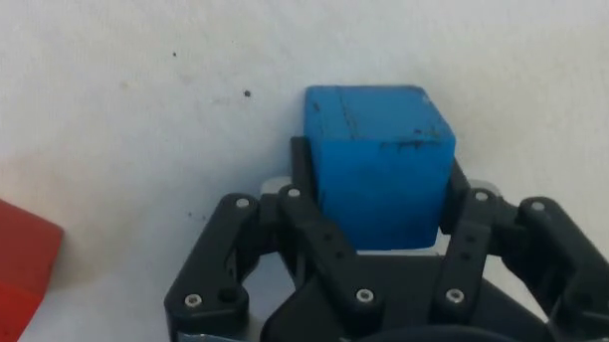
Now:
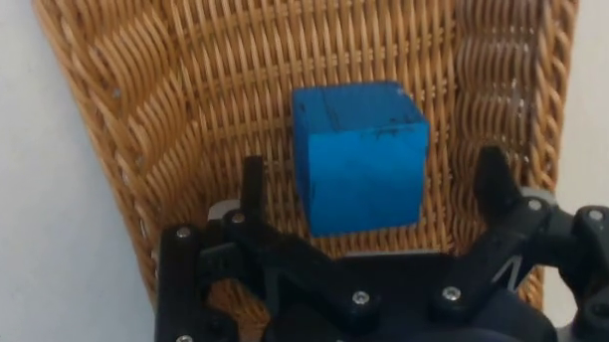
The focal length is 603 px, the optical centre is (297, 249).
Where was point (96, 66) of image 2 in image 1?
out of view
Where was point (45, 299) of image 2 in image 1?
out of view
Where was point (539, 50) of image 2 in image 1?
out of view
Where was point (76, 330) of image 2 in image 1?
out of view
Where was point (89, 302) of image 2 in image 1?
out of view
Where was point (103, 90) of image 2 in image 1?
out of view
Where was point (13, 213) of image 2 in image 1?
out of view
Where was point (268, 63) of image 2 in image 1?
out of view
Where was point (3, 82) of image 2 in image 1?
out of view
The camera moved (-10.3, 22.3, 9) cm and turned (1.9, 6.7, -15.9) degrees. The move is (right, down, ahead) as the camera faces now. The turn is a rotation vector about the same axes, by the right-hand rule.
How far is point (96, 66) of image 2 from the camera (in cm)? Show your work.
Same point in image 1: out of view, so can't triangulate
Estimated depth ≈ 22.5 cm
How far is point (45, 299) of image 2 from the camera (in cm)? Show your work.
Same point in image 1: out of view, so can't triangulate
Estimated depth ≈ 35.8 cm
